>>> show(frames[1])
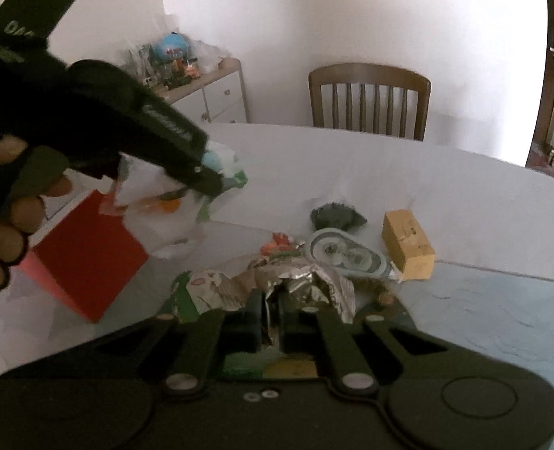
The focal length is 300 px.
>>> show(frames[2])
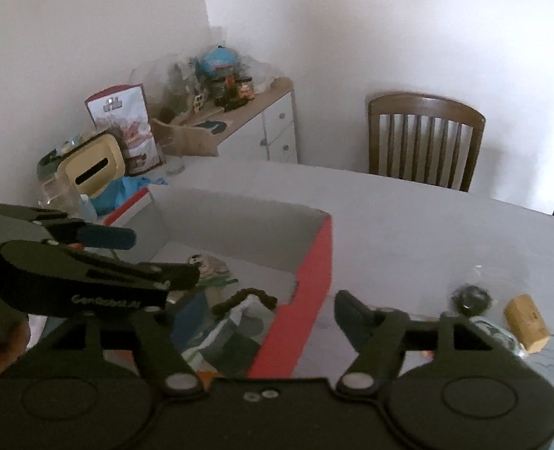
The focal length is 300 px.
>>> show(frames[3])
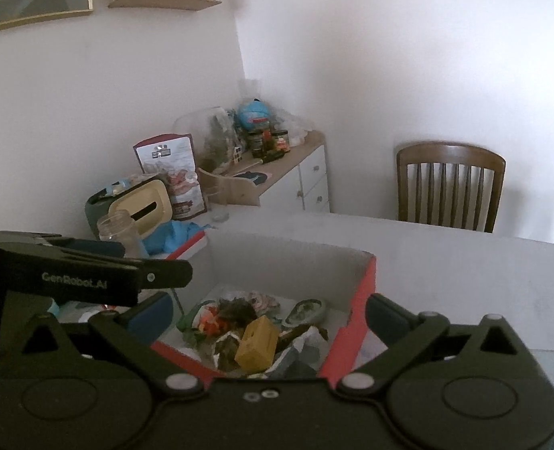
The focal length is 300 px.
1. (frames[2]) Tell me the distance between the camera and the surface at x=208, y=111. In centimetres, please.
93 centimeters
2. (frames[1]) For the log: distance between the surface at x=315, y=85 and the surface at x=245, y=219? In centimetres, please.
82 centimeters
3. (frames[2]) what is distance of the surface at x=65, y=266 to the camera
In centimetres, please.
10 centimeters
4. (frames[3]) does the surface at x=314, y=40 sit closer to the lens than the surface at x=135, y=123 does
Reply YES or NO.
NO
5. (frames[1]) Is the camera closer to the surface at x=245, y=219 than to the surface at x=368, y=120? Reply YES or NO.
YES
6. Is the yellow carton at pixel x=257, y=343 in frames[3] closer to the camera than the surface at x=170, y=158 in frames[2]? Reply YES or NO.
YES
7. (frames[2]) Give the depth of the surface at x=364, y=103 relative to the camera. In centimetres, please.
106 centimeters
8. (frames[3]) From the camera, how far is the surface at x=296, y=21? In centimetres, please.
102 centimeters
